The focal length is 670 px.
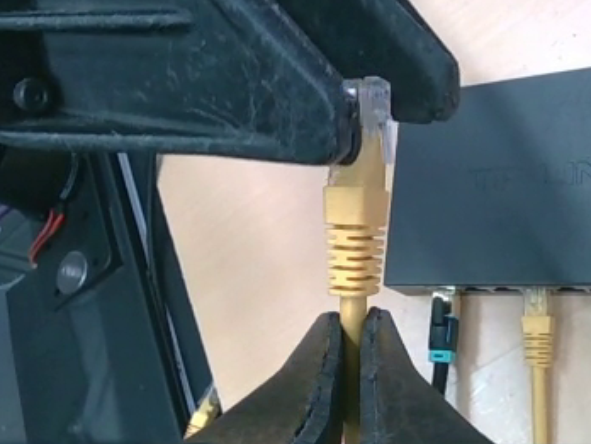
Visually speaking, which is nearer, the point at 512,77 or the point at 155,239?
the point at 512,77

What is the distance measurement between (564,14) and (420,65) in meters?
0.234

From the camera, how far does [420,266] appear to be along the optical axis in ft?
1.003

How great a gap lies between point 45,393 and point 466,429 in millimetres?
444

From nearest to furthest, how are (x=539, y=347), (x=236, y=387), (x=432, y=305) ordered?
(x=539, y=347), (x=432, y=305), (x=236, y=387)

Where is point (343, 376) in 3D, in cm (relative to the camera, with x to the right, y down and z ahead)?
(0.8, 2.4, 10.4)

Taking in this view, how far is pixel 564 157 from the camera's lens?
281mm

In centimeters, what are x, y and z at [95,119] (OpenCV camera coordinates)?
(-4.0, -2.0, 14.1)

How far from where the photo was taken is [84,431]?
44.0 centimetres

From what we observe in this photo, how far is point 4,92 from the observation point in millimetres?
143

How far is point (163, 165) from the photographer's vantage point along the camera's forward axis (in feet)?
1.556

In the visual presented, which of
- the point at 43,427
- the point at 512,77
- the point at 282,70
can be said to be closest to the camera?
the point at 282,70

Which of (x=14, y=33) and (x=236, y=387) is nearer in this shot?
(x=14, y=33)

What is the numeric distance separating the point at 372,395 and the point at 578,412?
214 millimetres

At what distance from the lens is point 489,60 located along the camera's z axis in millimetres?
346

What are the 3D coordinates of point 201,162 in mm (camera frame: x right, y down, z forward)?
(-61, -39, 454)

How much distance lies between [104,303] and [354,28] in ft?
1.190

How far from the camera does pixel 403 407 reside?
0.089 meters

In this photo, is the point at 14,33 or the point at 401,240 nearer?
the point at 14,33

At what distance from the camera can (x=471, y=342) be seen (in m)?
0.308

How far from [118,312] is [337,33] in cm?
34.7

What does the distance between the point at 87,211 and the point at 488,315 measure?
306 millimetres

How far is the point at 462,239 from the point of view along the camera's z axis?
0.978 ft
